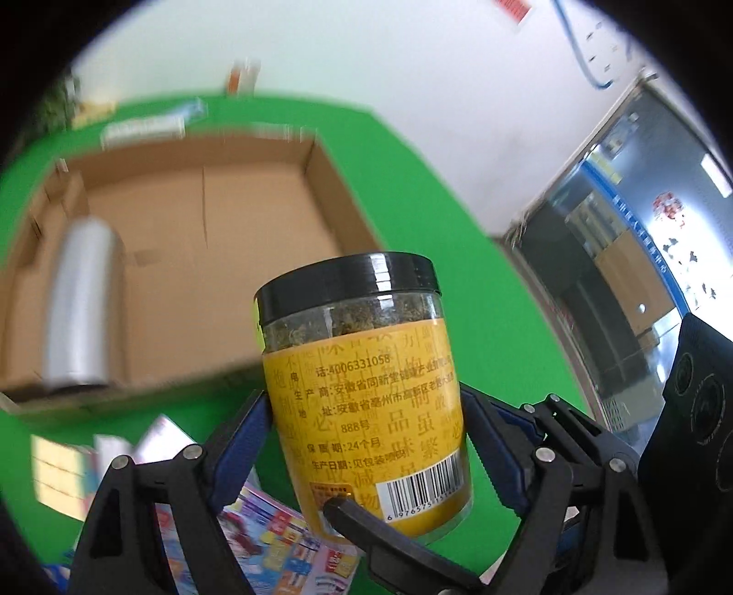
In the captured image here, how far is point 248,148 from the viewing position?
1.121ft

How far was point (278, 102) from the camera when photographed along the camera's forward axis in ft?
1.971

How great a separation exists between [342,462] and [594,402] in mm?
2612

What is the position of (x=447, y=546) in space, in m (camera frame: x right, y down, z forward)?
(0.086, 0.249, 0.220)

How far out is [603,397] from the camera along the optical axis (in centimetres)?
168.8

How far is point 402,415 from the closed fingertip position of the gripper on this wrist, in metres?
0.048

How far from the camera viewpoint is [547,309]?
6.751ft

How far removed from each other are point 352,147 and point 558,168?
192.4cm

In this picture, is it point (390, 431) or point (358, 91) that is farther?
point (358, 91)

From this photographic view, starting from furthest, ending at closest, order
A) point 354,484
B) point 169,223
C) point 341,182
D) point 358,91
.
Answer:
1. point 358,91
2. point 341,182
3. point 169,223
4. point 354,484

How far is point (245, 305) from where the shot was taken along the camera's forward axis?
273 millimetres

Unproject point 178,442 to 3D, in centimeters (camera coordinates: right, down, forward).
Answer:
(-12.1, 8.1, 13.7)

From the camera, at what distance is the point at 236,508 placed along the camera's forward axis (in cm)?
14.0

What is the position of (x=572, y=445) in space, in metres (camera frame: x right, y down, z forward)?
(0.092, 0.059, 0.093)

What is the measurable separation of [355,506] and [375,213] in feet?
1.483

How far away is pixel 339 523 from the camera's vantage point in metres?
0.067

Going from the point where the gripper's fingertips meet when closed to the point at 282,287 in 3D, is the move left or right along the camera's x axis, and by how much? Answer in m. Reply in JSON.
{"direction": "left", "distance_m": 0.028}

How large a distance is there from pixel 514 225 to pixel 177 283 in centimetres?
246.5

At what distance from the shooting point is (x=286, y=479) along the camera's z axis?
20.9 centimetres

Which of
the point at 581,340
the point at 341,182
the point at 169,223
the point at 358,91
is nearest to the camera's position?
the point at 169,223

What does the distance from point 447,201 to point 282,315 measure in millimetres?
625

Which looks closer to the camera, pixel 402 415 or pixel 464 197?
pixel 402 415

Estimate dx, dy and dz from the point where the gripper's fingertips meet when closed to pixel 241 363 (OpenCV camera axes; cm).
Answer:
(-8.6, -0.2, 4.7)

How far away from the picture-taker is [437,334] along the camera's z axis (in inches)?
3.85

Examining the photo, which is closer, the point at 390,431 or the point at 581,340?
the point at 390,431

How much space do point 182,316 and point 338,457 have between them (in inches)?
9.30

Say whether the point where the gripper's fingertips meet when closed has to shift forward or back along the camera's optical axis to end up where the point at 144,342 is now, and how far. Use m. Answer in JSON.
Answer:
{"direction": "forward", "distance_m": 0.076}
